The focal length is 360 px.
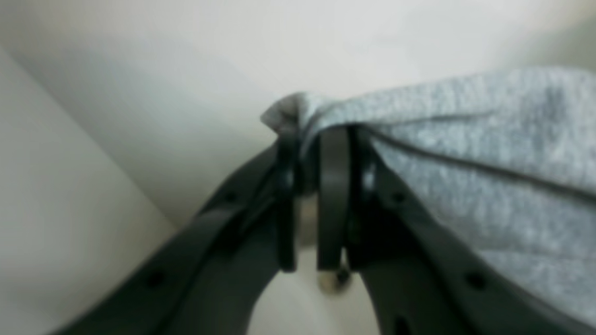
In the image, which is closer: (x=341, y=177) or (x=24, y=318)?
(x=341, y=177)

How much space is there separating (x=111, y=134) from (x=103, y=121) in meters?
0.030

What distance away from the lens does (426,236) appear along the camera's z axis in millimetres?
71

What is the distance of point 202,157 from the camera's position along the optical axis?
0.661 metres

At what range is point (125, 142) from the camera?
662 millimetres

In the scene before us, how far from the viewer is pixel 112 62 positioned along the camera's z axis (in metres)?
0.553

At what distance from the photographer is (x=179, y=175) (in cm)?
70.2

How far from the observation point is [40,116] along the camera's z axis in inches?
23.11

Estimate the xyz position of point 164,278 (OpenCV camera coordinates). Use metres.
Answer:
(-0.023, 0.019, 0.064)

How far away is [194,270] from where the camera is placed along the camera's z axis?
2.55 inches

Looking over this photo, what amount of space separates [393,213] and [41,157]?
25.42 inches

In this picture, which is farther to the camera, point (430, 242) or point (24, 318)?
point (24, 318)

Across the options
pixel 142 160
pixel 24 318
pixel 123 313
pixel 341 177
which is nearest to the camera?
pixel 123 313

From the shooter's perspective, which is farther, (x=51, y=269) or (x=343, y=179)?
(x=51, y=269)

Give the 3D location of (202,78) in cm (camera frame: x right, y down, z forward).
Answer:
(-14.4, -13.6, 55.1)

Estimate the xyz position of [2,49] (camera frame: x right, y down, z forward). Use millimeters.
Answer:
(-444, -178, 560)

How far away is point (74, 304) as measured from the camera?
0.563m

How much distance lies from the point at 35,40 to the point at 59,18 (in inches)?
2.42

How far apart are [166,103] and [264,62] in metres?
0.182

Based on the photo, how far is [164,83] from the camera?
0.565 metres

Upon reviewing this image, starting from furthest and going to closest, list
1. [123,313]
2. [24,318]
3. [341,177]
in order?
[24,318]
[341,177]
[123,313]

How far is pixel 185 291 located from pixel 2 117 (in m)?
0.632

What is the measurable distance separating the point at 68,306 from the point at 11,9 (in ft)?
1.425
